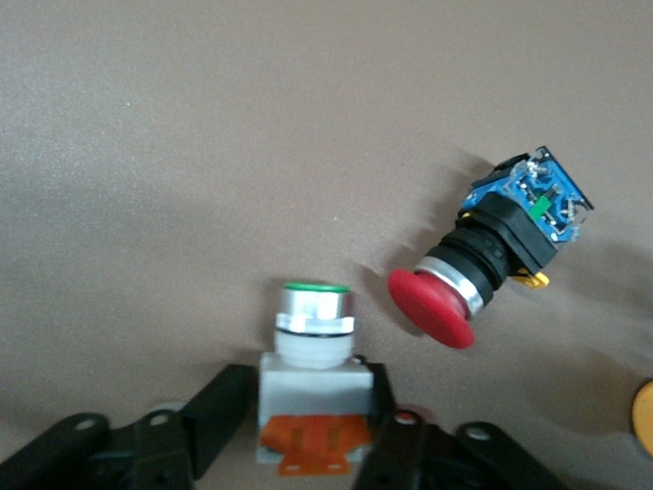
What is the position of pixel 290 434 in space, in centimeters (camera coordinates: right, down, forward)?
(-1.3, 5.9, 12.6)

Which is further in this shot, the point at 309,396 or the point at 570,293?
the point at 570,293

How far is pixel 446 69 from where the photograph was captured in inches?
6.72

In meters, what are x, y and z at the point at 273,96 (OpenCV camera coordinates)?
(-0.022, -0.061, 0.157)

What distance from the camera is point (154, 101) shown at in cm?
14.9

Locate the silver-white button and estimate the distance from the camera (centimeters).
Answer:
[311,392], 13.0 centimeters

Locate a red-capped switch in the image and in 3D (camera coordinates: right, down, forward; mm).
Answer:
[490, 261], at (57, 4, 139)

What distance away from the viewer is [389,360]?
0.162m

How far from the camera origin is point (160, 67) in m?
0.150

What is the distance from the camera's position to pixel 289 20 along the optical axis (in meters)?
0.159

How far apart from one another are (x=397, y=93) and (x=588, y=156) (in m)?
0.096

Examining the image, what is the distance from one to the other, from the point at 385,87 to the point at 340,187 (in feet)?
0.155

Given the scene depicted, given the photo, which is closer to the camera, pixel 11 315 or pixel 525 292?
pixel 11 315

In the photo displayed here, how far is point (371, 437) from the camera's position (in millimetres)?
129

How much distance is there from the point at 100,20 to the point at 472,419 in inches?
8.51

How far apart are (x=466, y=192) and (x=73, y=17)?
0.167m

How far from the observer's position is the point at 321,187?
159 millimetres

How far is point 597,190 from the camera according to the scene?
7.18 inches
